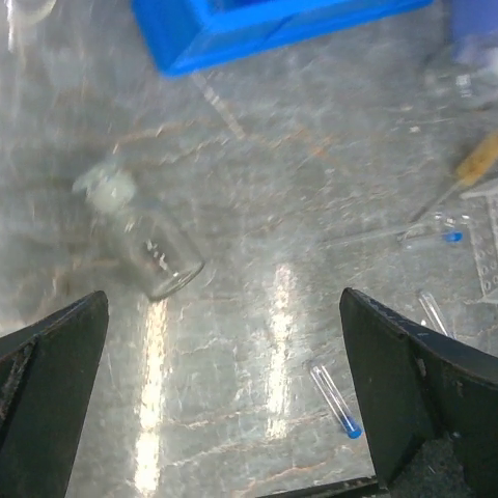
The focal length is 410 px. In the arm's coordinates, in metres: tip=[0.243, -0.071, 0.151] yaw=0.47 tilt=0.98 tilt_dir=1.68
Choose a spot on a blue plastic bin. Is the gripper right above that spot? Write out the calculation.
Blue plastic bin: pixel (191, 35)
Spot straight below the gripper: (125, 280)
Gap right in the picture ≈ 0.025 m
Gap up in the picture ≈ 0.149 m
Picture right, in the arm's axes = (cos(yaw), sin(yaw)) = (cos(0.47), sin(0.47)) = (0.892, 0.453)
Picture up, in the arm's axes = (-sin(yaw), cos(yaw)) = (-0.453, 0.892)
Move = gap right × picture right + gap up × picture up = 0.025 × (0.892, 0.453) + 0.149 × (-0.453, 0.892) = (-0.045, 0.144) m
Goal = tip + move = (0.243, -0.071) + (-0.045, 0.144) = (0.198, 0.073) m
Length of the move = √((-0.045)² + 0.144²) = 0.151 m
Lined up (within 0.02 m)? 0.151 ≥ 0.02, so no
